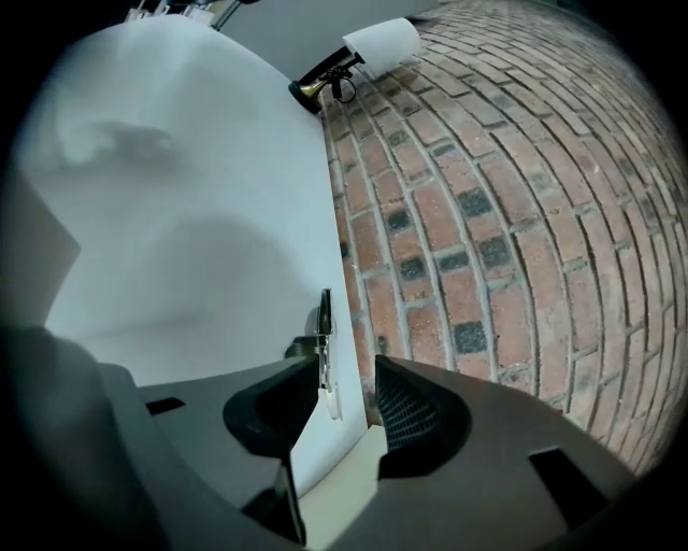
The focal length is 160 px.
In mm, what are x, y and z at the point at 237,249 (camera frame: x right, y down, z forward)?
(-110, -26, 146)

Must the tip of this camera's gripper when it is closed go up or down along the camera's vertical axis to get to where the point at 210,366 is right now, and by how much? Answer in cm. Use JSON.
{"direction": "down", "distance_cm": 2.1}

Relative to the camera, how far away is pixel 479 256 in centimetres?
18.0

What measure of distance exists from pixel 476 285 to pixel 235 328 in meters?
0.280

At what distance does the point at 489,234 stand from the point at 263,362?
0.310 meters

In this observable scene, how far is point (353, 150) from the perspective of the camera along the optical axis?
0.325 meters

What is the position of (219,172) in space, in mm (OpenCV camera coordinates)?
(-143, -117, 140)

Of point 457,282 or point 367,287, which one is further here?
point 367,287

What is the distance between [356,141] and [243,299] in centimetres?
40.6

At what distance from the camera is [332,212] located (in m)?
0.314

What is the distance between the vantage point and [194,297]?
0.104 m

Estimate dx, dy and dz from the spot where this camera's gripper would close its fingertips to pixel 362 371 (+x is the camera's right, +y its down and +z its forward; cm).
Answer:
(3.8, 11.7, 15.2)

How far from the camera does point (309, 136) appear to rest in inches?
12.75

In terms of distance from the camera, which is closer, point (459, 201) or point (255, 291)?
point (255, 291)

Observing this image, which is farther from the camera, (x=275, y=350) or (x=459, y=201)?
(x=459, y=201)

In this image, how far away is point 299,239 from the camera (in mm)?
223

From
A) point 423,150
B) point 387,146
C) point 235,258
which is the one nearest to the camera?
point 235,258

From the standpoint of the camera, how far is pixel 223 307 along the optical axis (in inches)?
4.84

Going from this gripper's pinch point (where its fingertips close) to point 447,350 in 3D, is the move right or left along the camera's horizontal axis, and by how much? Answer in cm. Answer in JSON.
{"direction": "right", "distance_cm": 14.9}

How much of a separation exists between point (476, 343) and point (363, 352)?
17.5 centimetres

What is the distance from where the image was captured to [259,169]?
18.8 cm

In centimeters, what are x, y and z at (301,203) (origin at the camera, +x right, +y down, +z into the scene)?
(-7.0, -11.4, 24.5)

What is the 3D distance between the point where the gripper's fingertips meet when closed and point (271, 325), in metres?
0.086

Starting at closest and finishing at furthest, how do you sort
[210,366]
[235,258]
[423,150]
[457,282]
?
[210,366], [235,258], [457,282], [423,150]

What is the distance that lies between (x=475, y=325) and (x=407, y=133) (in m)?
0.356

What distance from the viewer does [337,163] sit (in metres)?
0.350

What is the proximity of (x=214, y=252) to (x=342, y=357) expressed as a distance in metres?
0.214
